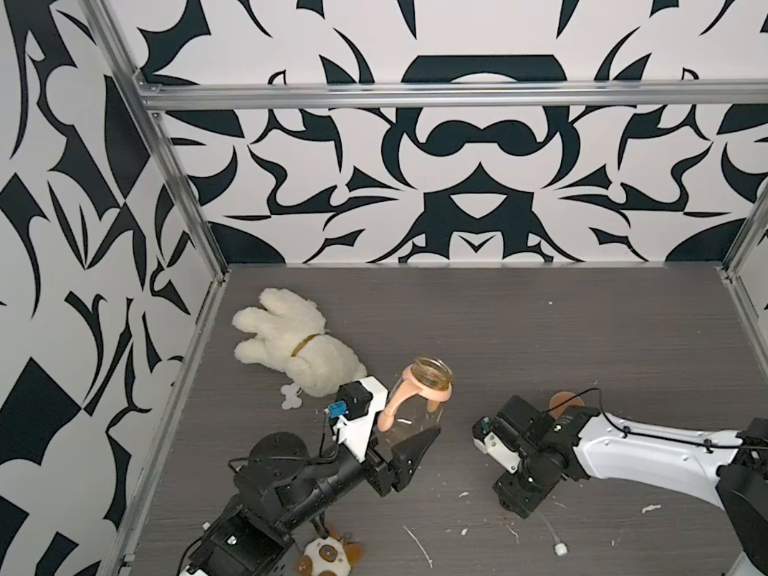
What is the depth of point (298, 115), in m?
0.99
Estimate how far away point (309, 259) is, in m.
1.26
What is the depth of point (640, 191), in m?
1.15
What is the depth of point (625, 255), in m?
1.26
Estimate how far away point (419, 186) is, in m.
1.11
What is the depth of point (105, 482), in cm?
89.7
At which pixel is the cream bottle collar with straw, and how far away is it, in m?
(560, 548), 0.835 m
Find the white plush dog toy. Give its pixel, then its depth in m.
(291, 337), 0.980 m
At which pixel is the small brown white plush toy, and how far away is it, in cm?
(327, 562), 80.5 cm
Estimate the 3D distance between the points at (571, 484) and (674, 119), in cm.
69.2
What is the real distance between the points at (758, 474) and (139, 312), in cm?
99.1
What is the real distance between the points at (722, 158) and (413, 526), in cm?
90.4
